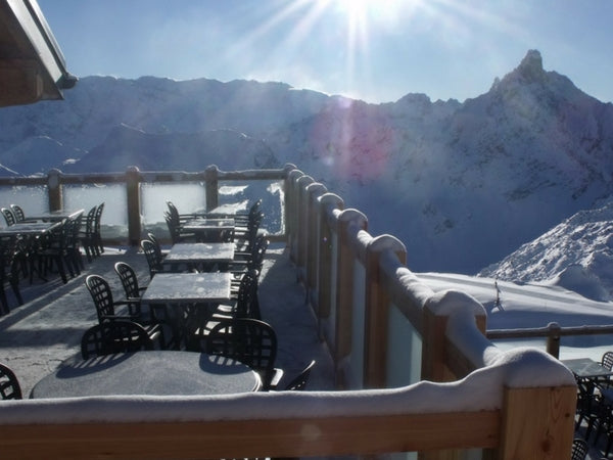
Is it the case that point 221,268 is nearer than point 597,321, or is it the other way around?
point 221,268

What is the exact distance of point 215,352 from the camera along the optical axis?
413cm

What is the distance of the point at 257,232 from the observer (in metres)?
10.1

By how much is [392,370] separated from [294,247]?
6355 millimetres

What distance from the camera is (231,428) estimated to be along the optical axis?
1595 mm

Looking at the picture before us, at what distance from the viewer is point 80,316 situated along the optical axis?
7.29m

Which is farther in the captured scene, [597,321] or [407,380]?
[597,321]

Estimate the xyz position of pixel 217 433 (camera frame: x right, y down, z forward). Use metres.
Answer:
(-0.22, 0.50, 1.59)

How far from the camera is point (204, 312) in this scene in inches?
211

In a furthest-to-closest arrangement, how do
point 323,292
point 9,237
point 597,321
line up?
point 597,321
point 9,237
point 323,292

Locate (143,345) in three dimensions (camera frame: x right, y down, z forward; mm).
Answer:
(-1027, 724, 4069)

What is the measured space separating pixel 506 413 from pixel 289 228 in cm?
975

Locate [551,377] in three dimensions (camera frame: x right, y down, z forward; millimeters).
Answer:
(607, 366, 1583)

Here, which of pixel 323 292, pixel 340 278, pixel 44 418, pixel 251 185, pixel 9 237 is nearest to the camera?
pixel 44 418

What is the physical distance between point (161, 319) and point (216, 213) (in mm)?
4632

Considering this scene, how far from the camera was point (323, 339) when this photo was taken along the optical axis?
642cm

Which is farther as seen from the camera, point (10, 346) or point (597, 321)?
point (597, 321)

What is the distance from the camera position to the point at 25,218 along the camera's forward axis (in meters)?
9.83

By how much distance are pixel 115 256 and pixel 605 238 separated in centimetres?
7199

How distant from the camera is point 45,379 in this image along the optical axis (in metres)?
3.37

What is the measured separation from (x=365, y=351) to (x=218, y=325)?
934 millimetres

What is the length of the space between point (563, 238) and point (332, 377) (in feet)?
258

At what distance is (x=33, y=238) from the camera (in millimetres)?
8305
